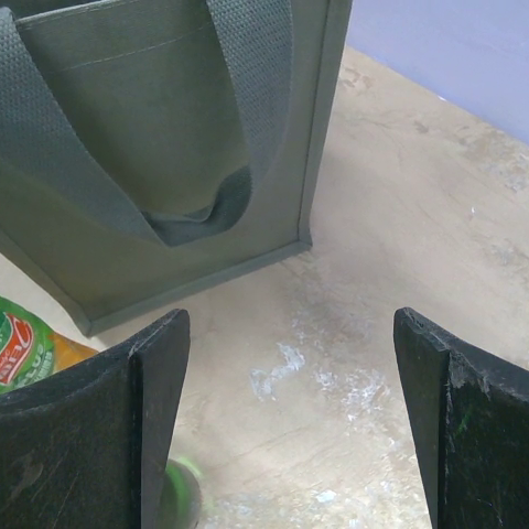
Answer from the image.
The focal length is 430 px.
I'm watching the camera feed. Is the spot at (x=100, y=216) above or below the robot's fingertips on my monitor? Above
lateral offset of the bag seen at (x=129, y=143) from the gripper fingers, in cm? 9.2 cm left
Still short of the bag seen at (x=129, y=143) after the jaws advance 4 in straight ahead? Yes
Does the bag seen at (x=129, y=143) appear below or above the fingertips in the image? Above
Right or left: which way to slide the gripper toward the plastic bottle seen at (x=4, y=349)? Left
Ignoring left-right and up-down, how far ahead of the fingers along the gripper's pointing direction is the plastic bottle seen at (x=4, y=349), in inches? 1.3 in
